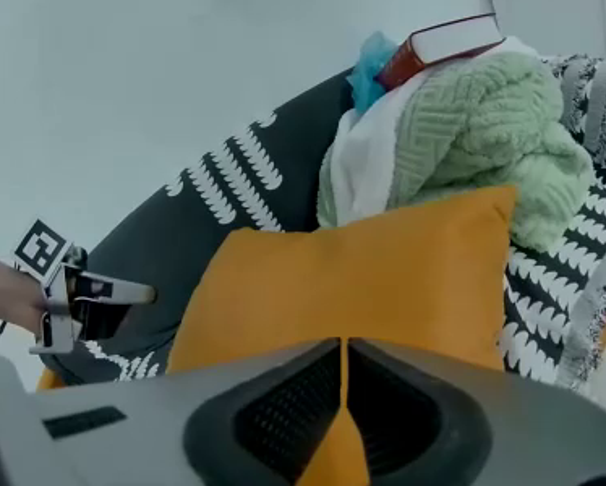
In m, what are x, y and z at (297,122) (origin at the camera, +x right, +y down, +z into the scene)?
(-0.020, -0.274, 0.520)

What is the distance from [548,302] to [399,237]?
0.739 ft

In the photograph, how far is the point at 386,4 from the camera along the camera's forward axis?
0.452 metres

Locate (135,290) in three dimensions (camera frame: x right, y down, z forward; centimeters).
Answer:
(-22.7, 6.8, 31.2)

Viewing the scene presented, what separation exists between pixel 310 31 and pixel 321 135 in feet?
0.889

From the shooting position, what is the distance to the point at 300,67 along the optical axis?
0.512m

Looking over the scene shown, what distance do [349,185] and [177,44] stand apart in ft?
1.641

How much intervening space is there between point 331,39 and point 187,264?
0.662m

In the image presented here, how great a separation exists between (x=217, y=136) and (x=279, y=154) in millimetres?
165

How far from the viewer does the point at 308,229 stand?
0.600 metres

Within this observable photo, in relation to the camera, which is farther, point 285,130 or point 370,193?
point 285,130

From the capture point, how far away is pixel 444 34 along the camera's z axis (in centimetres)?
23.3

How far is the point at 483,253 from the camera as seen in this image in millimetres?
178

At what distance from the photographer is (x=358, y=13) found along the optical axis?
460mm

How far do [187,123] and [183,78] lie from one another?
10.4 cm

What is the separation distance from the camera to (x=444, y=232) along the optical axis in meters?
0.182

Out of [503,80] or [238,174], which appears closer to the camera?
[503,80]

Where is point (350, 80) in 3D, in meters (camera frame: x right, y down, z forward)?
(0.097, -0.365, 0.469)

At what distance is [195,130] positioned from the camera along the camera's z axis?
535 mm

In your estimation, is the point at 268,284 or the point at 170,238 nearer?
the point at 268,284

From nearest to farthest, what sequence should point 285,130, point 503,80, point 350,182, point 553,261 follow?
point 503,80
point 553,261
point 350,182
point 285,130

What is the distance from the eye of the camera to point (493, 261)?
17.8 centimetres

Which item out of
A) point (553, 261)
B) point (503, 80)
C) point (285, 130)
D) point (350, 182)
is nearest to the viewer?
point (503, 80)
